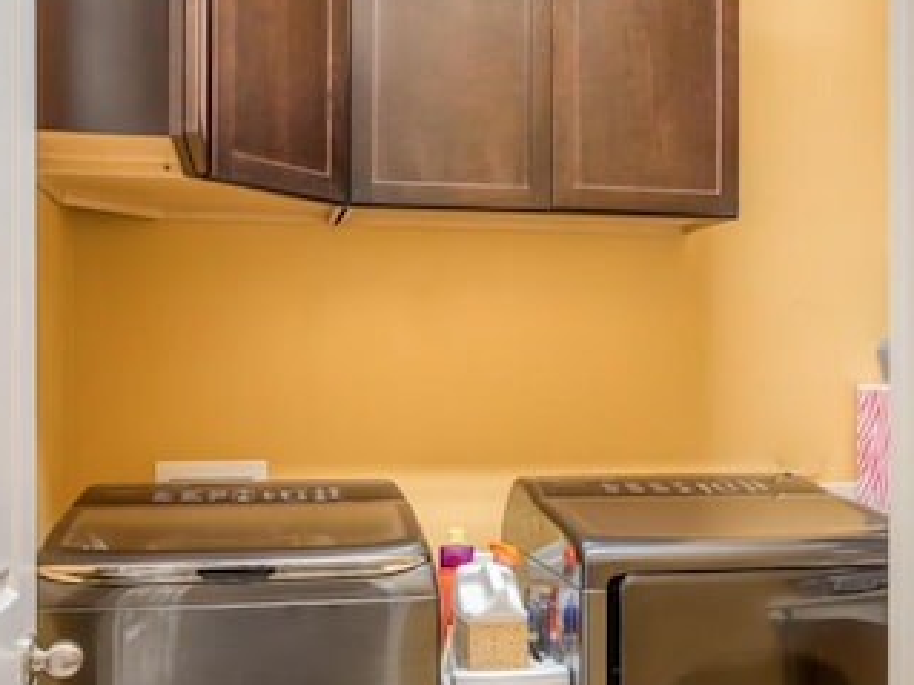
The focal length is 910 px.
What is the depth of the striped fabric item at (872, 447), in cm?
228.1
